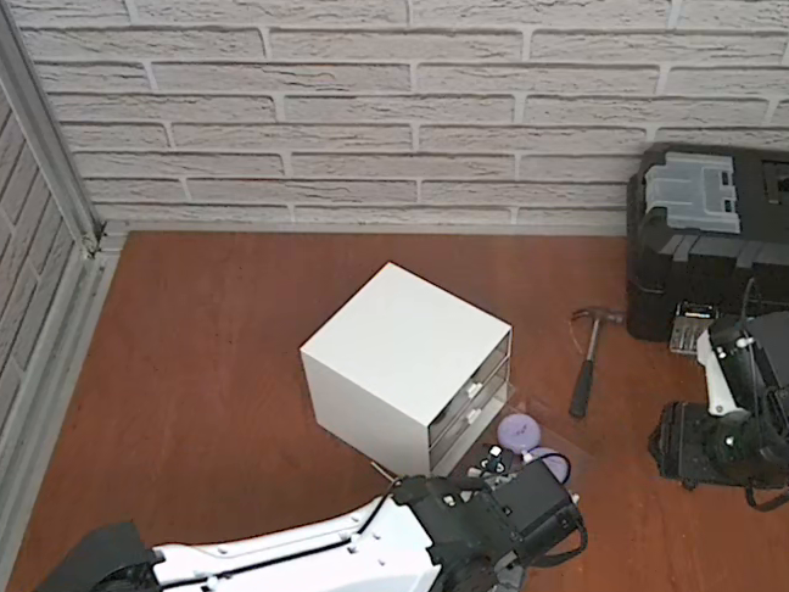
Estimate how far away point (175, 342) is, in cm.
110.5
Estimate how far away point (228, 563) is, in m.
0.49
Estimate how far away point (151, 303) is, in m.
1.15
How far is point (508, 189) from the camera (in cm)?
121.1
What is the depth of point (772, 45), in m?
1.04
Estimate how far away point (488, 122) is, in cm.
112.7
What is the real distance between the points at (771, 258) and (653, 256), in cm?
12.9
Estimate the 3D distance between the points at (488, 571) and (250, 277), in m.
0.69
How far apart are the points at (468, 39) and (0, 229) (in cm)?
59.7
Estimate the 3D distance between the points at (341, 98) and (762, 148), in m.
0.55
